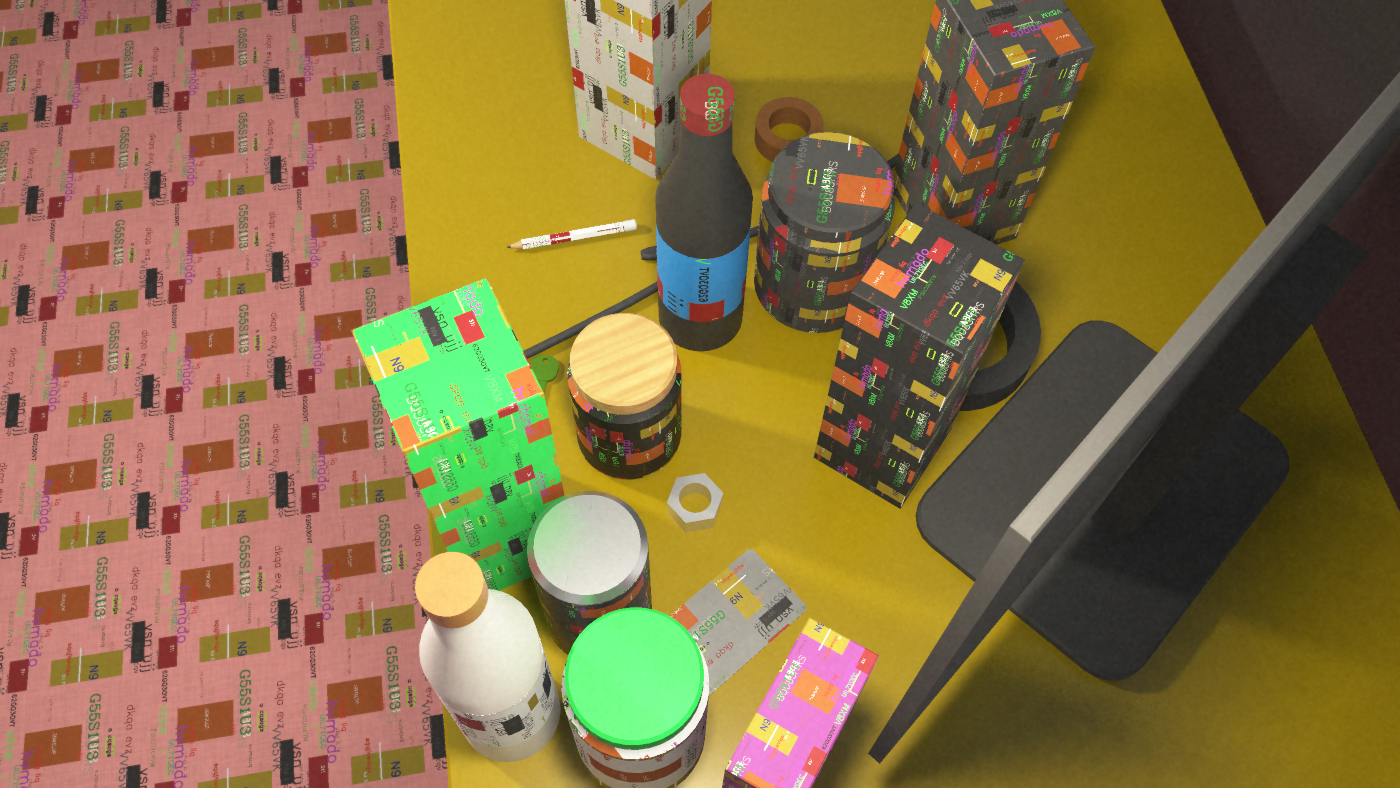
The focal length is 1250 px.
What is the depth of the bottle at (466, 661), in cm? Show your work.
Physical size ≈ 5.8 cm
Opposite edges: (426, 676), (538, 636)
Size in pixels = √((538 - 426)² + (676 - 636)²) = 119 px
Depth = focal length · physical size / size in pixels = 1250 · 5.8 / 119 = 60.9 cm
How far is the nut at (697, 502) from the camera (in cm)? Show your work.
Physical size ≈ 3.6 cm
Opposite edges: (667, 507), (722, 498)
Size in pixels = √((722 - 667)² + (507 - 498)²) = 56 px
Depth = focal length · physical size / size in pixels = 1250 · 3.6 / 56 = 80.4 cm
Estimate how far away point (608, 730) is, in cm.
62.2
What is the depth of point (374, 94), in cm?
217.9
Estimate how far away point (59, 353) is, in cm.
192.9
